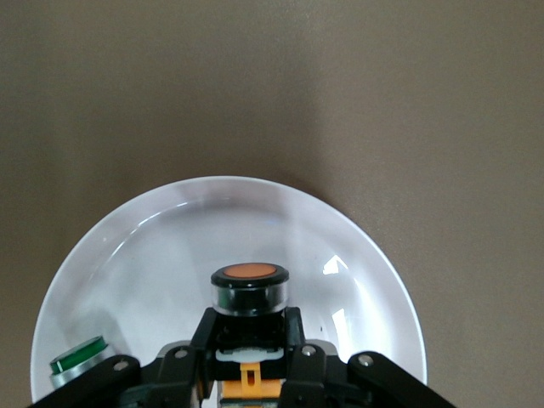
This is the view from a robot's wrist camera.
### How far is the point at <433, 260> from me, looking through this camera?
16.9 cm

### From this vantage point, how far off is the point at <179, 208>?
16.4 cm

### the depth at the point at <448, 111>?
16.8 cm

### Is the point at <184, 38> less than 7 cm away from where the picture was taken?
no

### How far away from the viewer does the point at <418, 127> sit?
16.9 cm

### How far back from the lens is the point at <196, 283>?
16.9 cm

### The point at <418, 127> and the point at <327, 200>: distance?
6.0 cm

